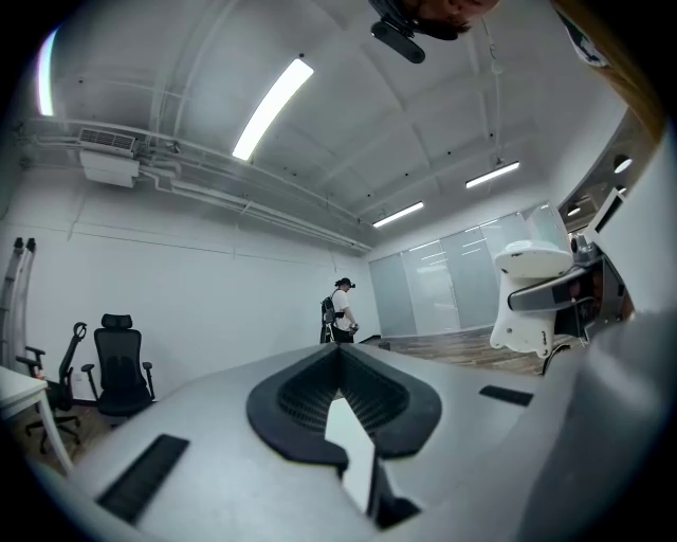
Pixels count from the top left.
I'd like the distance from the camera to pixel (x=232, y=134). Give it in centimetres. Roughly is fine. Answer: 164 centimetres
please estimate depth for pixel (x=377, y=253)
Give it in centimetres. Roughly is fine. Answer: 488 centimetres
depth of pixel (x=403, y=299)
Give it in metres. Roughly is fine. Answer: 4.21 metres
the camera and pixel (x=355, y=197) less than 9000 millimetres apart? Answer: yes
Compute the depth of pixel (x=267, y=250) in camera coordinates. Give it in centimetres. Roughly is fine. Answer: 277 centimetres
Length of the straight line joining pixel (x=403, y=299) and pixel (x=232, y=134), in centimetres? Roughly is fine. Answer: 507 centimetres
